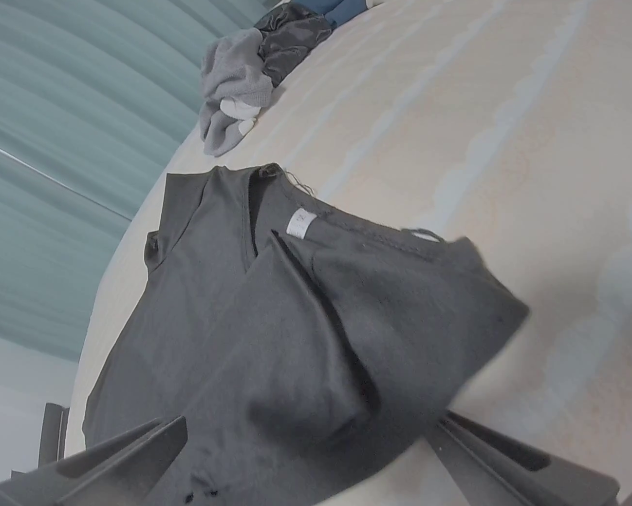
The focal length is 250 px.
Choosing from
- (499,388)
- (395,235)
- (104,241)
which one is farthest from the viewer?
(104,241)

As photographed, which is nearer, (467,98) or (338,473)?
(338,473)

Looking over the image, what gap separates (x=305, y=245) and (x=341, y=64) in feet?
0.85

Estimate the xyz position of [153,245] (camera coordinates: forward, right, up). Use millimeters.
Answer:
(340, -246, 17)

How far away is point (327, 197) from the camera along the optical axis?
0.16 meters

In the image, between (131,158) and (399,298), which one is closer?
(399,298)

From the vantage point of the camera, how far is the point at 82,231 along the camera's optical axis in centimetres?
125.7

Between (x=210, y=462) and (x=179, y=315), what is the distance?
14.3 cm

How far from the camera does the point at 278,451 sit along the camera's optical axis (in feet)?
0.28

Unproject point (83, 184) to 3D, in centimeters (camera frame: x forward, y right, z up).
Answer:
(114.7, -138.6, 47.2)

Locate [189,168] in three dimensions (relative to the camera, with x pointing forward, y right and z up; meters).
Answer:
(0.536, -0.288, 0.203)

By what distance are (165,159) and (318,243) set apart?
158.7 centimetres

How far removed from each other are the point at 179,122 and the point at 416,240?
5.283 feet

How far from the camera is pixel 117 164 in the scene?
1205mm

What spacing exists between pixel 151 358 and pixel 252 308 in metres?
0.17

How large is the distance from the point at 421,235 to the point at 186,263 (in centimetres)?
23.2

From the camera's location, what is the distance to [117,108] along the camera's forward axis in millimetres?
1068

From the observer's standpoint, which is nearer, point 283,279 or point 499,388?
point 499,388

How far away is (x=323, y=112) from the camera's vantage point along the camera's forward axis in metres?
0.23

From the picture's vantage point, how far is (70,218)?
1181 mm

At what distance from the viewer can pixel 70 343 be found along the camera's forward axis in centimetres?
153.1

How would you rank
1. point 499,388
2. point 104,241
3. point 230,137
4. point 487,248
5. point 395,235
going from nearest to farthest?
point 499,388
point 487,248
point 395,235
point 230,137
point 104,241

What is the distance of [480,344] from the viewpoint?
0.07 m
